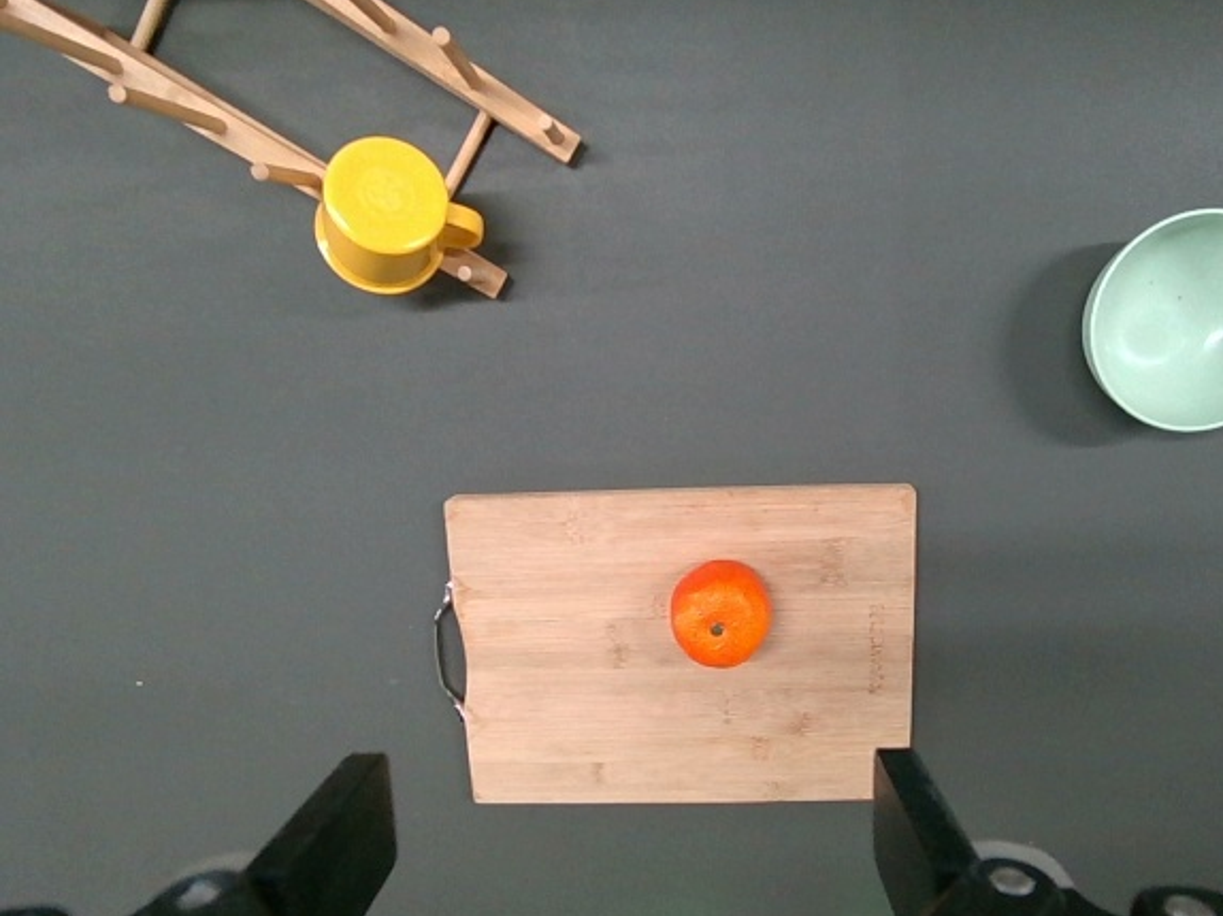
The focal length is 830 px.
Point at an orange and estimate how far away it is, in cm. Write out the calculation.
Pixel: (721, 612)
Edges: (721, 559), (721, 667)
Apparent span = 667 - 559 = 108 px
Physical span: about 7.3 cm
Distance = focal length * physical span / apparent span = 830 * 7.3 / 108 = 56.1 cm
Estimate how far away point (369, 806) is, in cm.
14.0
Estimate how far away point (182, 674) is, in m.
0.625
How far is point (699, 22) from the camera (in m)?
0.528
